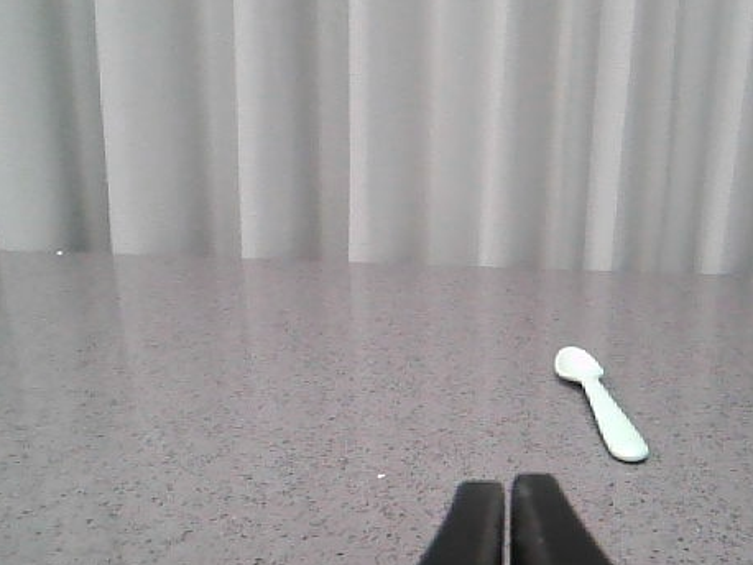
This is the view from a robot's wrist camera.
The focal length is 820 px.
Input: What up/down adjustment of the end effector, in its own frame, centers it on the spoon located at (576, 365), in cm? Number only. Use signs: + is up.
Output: -16.0
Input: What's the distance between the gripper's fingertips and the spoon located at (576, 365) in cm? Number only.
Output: 44.9
